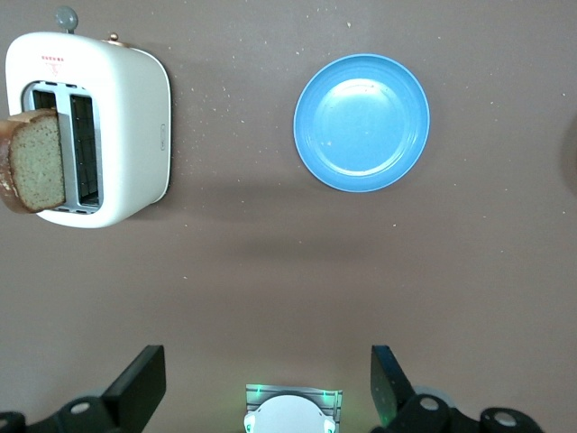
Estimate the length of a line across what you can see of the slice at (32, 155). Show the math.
Physical size ≈ 10.7 cm
Edge pixels: (32, 111), (32, 212)
Apparent size = 212 − 111 = 101 px
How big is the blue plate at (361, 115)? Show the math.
Physical size ≈ 19.7 cm
Edge pixels: (361, 54), (361, 191)
Apparent size = 191 − 54 = 137 px
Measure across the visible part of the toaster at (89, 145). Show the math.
Physical size ≈ 21.5 cm
Edge pixels: (86, 37), (92, 227)
Apparent size = √((92 − 86)² + (227 − 37)²) = 190 px
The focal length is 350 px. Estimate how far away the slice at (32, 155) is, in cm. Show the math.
Depth = focal length × physical size ÷ apparent size = 350 × 10.7 ÷ 101 = 37.1 cm
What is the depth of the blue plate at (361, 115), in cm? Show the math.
Depth = focal length × physical size ÷ apparent size = 350 × 19.7 ÷ 137 = 50.3 cm
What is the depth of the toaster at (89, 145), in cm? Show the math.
Depth = focal length × physical size ÷ apparent size = 350 × 21.5 ÷ 190 = 39.6 cm
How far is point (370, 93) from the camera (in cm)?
51.3
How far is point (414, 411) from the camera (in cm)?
10.0
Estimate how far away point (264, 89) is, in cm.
52.6
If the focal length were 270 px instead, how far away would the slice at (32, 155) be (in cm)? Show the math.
Depth = focal length × physical size ÷ apparent size = 270 × 10.7 ÷ 101 = 28.6 cm
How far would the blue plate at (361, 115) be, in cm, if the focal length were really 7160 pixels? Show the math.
Depth = focal length × physical size ÷ apparent size = 7160 × 19.7 ÷ 137 = 1029.6 cm
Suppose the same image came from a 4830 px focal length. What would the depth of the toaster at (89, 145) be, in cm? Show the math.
Depth = focal length × physical size ÷ apparent size = 4830 × 21.5 ÷ 190 = 546.6 cm
